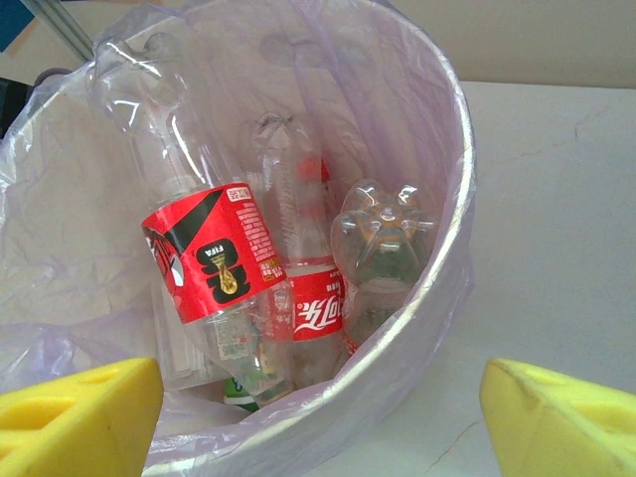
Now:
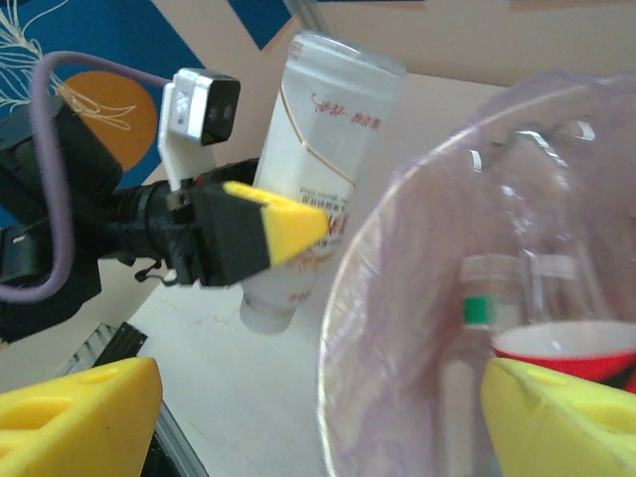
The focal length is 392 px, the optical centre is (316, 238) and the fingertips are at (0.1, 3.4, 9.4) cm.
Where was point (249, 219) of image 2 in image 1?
out of view
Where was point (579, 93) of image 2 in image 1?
[170, 23]
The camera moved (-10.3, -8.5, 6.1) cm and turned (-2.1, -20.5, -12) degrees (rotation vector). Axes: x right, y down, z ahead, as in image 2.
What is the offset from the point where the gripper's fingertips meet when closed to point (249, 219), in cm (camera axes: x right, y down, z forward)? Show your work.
Match in image 1: out of view, so can't triangulate
Depth ≈ 21.7 cm
Right of the camera = (x - centre x) × depth / focal length = (249 - 316) × 21.7 / 392 = -3.7 cm
Down from the camera = (y - centre y) × depth / focal length = (219 - 238) × 21.7 / 392 = -1.1 cm
From the fingertips = (right, down, depth) - fingertips = (-3.7, -1.1, 21.7) - (0.1, 3.4, 9.4) = (-3.8, -4.5, 12.3) cm
Between the fingers? no
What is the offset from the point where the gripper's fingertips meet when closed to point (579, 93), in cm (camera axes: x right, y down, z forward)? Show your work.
Match in image 1: (170, 23)
Lens distortion: small
Without the rotation = (170, 23) rotated by (2.1, 20.5, 12) degrees = (361, 3)
Disparity in x = 361 - 579 = -218 px
Pixels from centre = 361 - 316 = 45 px
Depth = (focal length × move right - pixels from centre × move ahead) / disparity = (392 × (-10.3) - 45 × 6.1) / (-218) = (-4037.6 - 274.5) / (-218) = -4312.1 / (-218) = 19.8 cm
Right of the camera ≈ 13.5 cm
Down from the camera ≈ -7.4 cm
From the fingertips = (right, down, depth) - fingertips = (13.5, -7.4, 19.8) - (0.1, 3.4, 9.4) = (13.4, -10.8, 10.4) cm
Between the fingers? no
